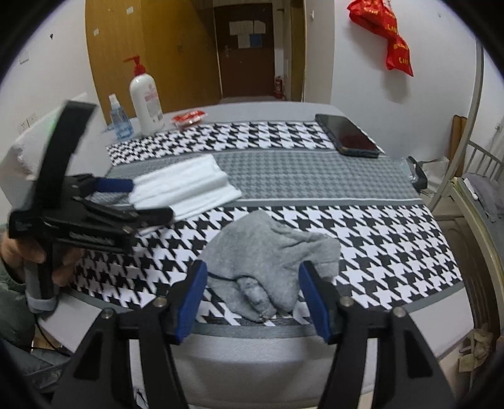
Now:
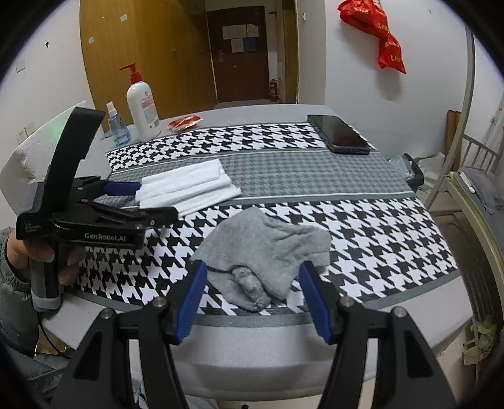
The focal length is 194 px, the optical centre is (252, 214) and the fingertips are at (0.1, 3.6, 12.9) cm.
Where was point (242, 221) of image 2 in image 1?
[248, 225]
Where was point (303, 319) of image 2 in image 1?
[309, 330]
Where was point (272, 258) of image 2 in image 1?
[278, 266]
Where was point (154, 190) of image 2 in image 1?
[147, 191]
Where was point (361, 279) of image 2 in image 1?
[368, 290]
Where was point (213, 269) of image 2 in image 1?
[216, 276]
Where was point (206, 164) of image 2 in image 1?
[200, 162]
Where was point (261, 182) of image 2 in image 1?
[268, 184]
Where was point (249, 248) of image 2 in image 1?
[255, 256]
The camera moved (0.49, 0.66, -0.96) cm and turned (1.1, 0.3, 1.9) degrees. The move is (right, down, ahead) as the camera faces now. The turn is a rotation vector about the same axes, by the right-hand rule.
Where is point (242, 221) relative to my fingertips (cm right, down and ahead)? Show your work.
Match in image 1: (248, 225)
Lens distortion: small
Corrected for the turn = (248, 225) rotated by (-1.1, -0.3, -1.9) degrees = (247, 229)
Shift in y = 229 - 221 = 8 px, too small to triangulate
Depth by eye: about 16.5 cm
Right of the camera = (x - centre x) * depth / focal length = (242 - 252) * 16.5 / 194 = -0.9 cm
Down from the camera = (y - centre y) * depth / focal length = (221 - 214) * 16.5 / 194 = 0.6 cm
Offset = (right, down, depth) - fingertips = (-0.9, 0.6, 16.5) - (0.1, 3.6, 12.9) = (-1.0, -3.0, 3.6) cm
Between the fingers? no
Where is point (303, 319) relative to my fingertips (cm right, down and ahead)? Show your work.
Match in image 1: (309, 330)
Lens distortion: too large to triangulate
Depth by eye: about 12.1 cm
Right of the camera: about 3.7 cm
Down from the camera: about 7.6 cm
Offset = (right, down, depth) - fingertips = (3.7, 7.6, 12.1) - (0.1, 3.6, 12.9) = (3.6, 4.0, -0.8) cm
Between the fingers? no
